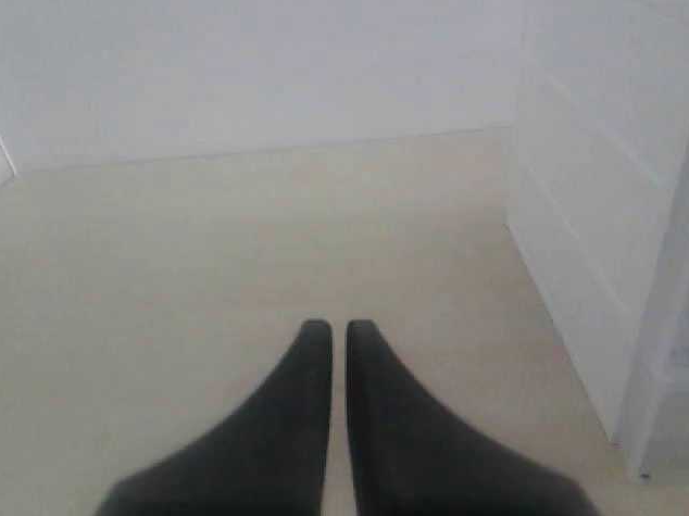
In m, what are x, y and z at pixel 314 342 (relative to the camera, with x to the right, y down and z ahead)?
(-0.006, 0.017, 0.107)

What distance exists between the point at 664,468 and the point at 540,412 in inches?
2.47

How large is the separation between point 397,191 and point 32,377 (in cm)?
35.0

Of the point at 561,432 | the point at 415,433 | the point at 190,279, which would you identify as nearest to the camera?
the point at 415,433

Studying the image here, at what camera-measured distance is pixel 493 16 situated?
57.6cm

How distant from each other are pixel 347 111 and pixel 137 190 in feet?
0.833

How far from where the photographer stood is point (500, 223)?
0.474 meters

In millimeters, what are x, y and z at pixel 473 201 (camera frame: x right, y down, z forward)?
(123, -54, 509)

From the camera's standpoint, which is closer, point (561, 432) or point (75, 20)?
point (561, 432)

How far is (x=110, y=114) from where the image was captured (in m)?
0.609

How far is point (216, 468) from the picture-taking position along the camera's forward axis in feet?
0.202

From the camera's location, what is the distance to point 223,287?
43.3cm

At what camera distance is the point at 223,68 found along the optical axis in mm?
587

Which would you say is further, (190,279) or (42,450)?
(190,279)

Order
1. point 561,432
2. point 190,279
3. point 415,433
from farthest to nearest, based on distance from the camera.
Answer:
point 190,279
point 561,432
point 415,433

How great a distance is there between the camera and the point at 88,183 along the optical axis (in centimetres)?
61.7

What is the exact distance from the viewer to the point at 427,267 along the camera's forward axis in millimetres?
434

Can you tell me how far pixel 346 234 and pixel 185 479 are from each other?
42.6 cm

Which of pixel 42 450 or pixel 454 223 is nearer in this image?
pixel 42 450

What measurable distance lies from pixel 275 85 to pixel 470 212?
0.271 meters

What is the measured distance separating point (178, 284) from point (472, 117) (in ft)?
1.308

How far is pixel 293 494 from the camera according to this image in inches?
2.08

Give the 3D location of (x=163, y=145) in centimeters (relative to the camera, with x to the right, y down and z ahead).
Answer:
(-21.5, -13.4, 63.2)
